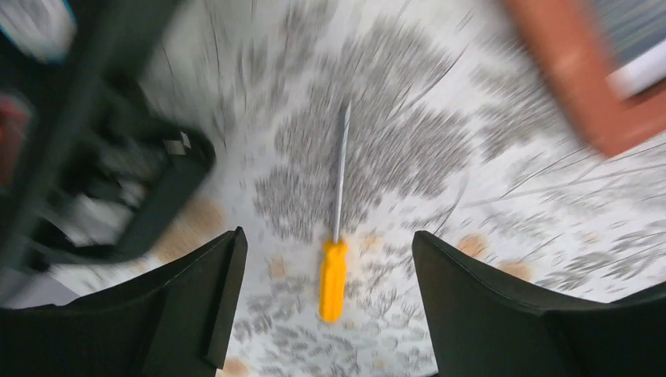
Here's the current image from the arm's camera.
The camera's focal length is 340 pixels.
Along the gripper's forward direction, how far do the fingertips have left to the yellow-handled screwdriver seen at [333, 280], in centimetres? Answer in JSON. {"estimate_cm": 2.4}
